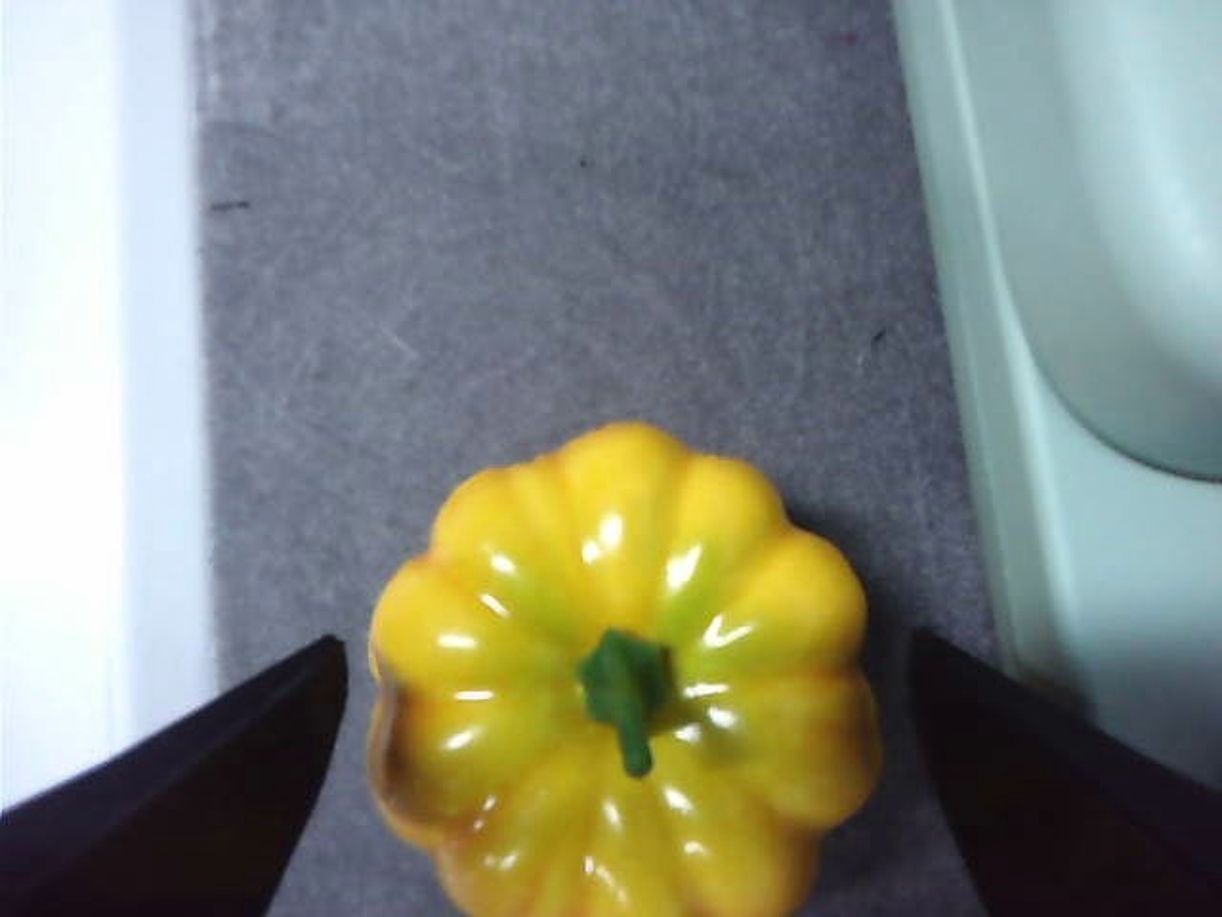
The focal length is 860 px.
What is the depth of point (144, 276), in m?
0.189
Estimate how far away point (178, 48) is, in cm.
19.8
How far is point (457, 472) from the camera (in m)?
0.178
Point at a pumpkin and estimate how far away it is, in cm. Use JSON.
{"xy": [627, 681], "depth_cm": 11.3}
